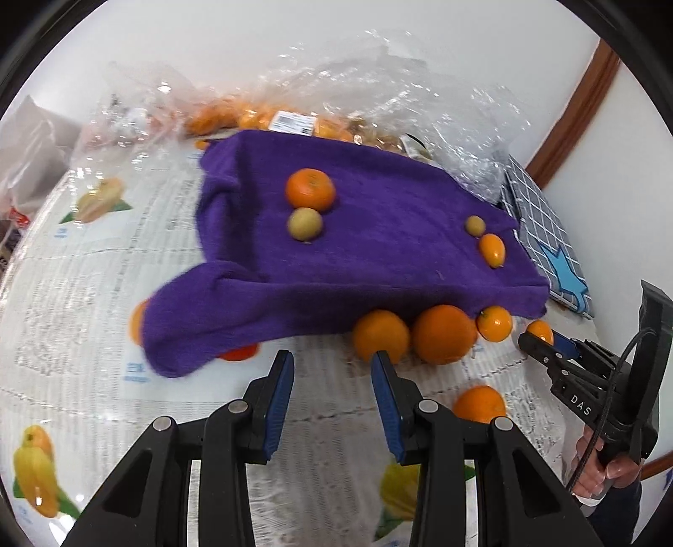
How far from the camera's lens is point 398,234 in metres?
0.235

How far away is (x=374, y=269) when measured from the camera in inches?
7.82

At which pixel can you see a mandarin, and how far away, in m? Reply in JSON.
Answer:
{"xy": [310, 189], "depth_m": 0.196}

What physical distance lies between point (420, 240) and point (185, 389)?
0.759 feet

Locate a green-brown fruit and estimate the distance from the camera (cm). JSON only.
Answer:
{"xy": [305, 224], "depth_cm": 18.2}

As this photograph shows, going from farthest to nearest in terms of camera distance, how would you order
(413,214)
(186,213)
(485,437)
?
(413,214)
(186,213)
(485,437)

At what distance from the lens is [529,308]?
0.735 feet

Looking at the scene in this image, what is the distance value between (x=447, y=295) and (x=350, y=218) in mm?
113

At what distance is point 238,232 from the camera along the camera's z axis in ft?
0.540

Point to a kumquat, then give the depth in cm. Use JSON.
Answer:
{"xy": [492, 250], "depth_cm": 24.6}

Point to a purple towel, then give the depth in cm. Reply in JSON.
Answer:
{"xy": [370, 235], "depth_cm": 22.2}

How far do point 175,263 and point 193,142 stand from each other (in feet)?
0.659

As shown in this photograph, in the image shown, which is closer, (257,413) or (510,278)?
(257,413)

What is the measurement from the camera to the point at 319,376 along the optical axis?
0.471 feet

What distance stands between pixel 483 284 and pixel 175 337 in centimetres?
26.6

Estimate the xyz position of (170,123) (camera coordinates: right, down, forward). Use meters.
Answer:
(-0.180, -0.188, 0.200)

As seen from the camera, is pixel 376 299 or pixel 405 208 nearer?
pixel 376 299

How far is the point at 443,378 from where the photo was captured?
166 millimetres

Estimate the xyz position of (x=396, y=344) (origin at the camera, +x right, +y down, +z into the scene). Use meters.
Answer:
(0.036, 0.029, 0.142)

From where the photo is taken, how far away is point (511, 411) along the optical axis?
0.532 ft

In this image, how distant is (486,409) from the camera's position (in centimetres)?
12.9

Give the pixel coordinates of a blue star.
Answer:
[565, 275]

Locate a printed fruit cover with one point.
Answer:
(84, 261)
